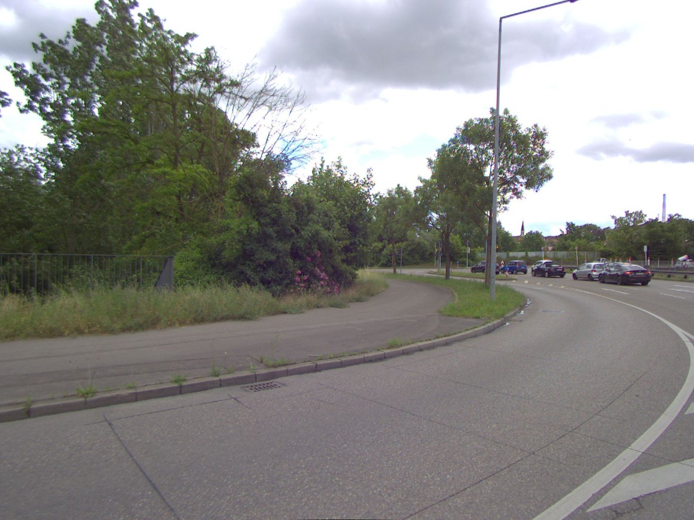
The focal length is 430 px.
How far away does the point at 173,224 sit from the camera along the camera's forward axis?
754 inches

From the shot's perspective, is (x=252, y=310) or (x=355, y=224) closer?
(x=252, y=310)

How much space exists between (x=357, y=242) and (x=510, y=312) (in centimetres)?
661

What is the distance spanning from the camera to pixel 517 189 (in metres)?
24.7

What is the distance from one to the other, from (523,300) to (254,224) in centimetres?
1173

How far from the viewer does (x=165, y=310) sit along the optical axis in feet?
29.7

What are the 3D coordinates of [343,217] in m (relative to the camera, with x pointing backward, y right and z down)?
(-17.07, -0.12, -1.62)

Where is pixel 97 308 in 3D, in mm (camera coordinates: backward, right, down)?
(-8063, -4718, 886)

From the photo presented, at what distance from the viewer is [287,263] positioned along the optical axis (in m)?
14.3

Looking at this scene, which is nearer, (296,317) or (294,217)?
(296,317)

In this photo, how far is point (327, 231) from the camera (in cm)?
1531

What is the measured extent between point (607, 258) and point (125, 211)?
78735 millimetres

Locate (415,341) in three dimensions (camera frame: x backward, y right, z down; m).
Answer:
(-8.25, 1.33, 1.52)

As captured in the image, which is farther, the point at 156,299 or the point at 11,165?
the point at 11,165

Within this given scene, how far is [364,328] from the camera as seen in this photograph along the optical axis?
9131 millimetres

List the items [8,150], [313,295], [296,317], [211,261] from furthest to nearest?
[8,150] > [211,261] > [313,295] > [296,317]

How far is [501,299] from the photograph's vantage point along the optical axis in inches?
618

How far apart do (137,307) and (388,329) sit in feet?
17.4

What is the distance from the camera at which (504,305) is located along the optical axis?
14.2m

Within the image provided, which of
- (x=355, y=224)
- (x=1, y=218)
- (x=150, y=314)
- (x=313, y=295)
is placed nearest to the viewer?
(x=150, y=314)

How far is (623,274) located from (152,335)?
106 ft

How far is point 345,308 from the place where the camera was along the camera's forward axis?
494 inches

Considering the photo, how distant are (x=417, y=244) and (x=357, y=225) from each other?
63075 mm
